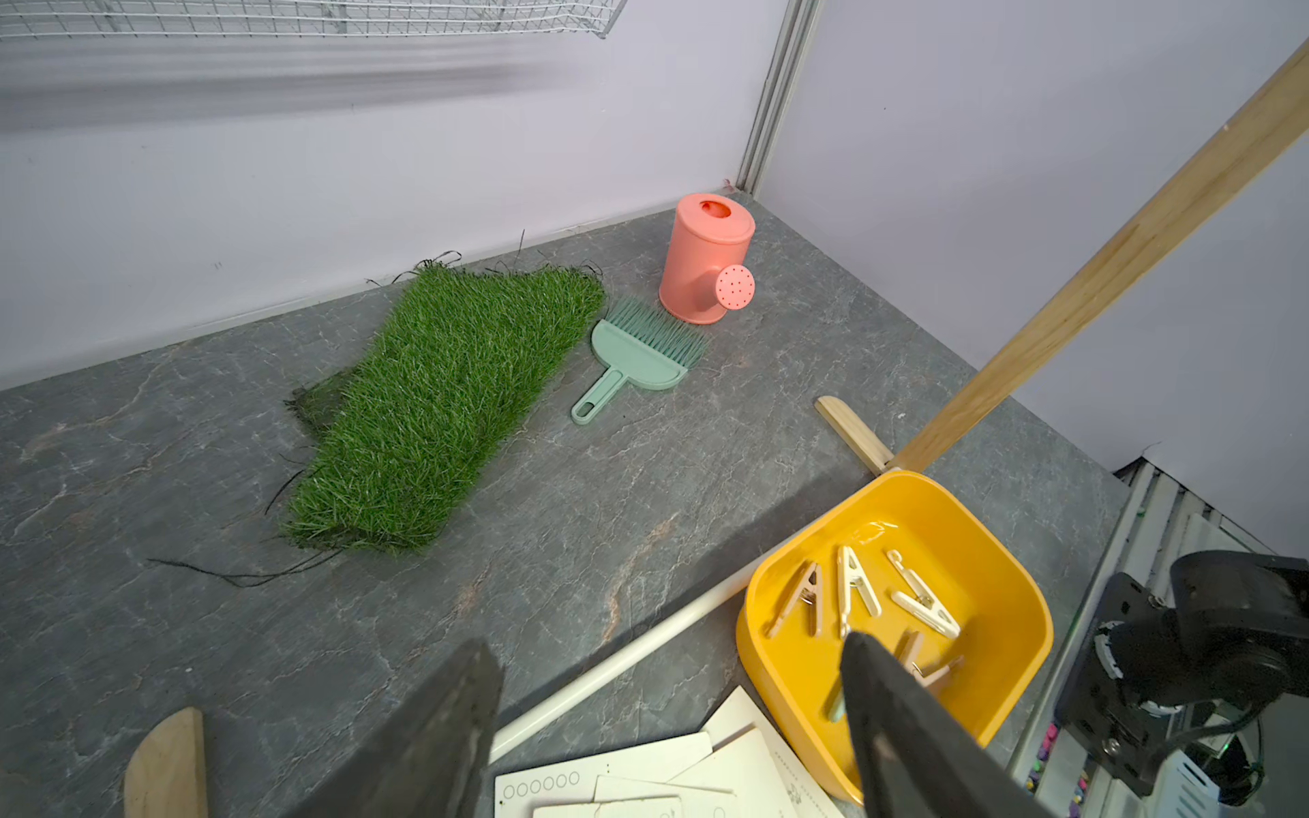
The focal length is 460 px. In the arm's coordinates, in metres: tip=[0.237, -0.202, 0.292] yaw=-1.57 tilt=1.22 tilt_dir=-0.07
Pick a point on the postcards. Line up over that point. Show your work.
Postcards: at (602, 776)
Where the gripper would land: (582, 791)
Offset right in the picture: about 0.012 m
Offset up in the picture: about 0.007 m
Picture right, in the arm's axes = (cos(yaw), sin(yaw)) = (cos(-1.57), sin(-1.57)) = (0.001, -1.000)
Picture up, in the arm's axes = (-sin(yaw), cos(yaw)) = (1.000, 0.001)
Move = offset right * picture right + offset up * picture up = 0.012 * (0.001, -1.000) + 0.007 * (1.000, 0.001) = (0.007, -0.012) m
New position = tip + move = (0.237, -0.202) + (0.007, -0.012) = (0.244, -0.214) m
Length of the move = sqrt(0.007^2 + (-0.012)^2) = 0.014 m
Lined up before moving (within 0.02 m)? 0.014 < 0.02, so yes
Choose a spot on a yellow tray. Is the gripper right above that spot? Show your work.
Yellow tray: at (1020, 609)
Where the gripper would land: (582, 791)
Offset right in the picture: about 0.345 m
Offset up in the picture: about 0.113 m
Picture right, in the arm's axes = (cos(yaw), sin(yaw)) = (cos(-1.57), sin(-1.57)) = (0.001, -1.000)
Picture up, in the arm's axes = (-sin(yaw), cos(yaw)) = (1.000, 0.001)
Move = offset right * picture right + offset up * picture up = 0.345 * (0.001, -1.000) + 0.113 * (1.000, 0.001) = (0.113, -0.345) m
New position = tip + move = (0.237, -0.202) + (0.113, -0.345) = (0.350, -0.547) m
Length of the move = sqrt(0.113^2 + (-0.345)^2) = 0.363 m
Lined up (within 0.02 m)? 0.363 >= 0.02, so no
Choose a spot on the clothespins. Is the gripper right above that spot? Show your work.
Clothespins: at (858, 580)
Where the gripper would land: (582, 791)
Offset right in the picture: about 0.228 m
Offset up in the picture: about 0.141 m
Picture right, in the arm's axes = (cos(yaw), sin(yaw)) = (cos(-1.57), sin(-1.57)) = (0.001, -1.000)
Picture up, in the arm's axes = (-sin(yaw), cos(yaw)) = (1.000, 0.001)
Move = offset right * picture right + offset up * picture up = 0.228 * (0.001, -1.000) + 0.141 * (1.000, 0.001) = (0.141, -0.228) m
New position = tip + move = (0.237, -0.202) + (0.141, -0.228) = (0.378, -0.430) m
Length of the move = sqrt(0.141^2 + (-0.228)^2) = 0.268 m
Lined up (within 0.02 m)? 0.268 >= 0.02, so no
